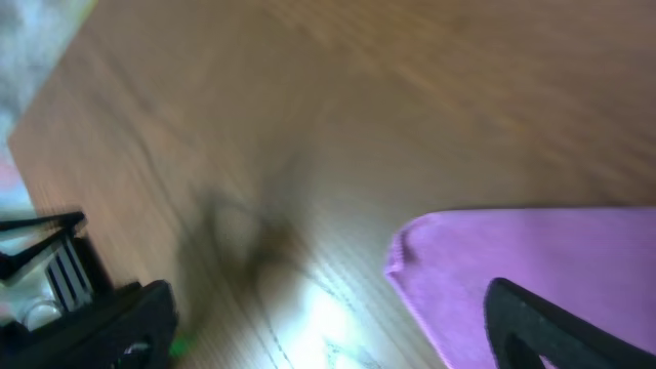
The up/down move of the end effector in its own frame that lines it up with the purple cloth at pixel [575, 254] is 0.064 m down.
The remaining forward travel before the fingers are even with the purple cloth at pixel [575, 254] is 0.110 m.
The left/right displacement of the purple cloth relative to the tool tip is 0.167 m to the right.
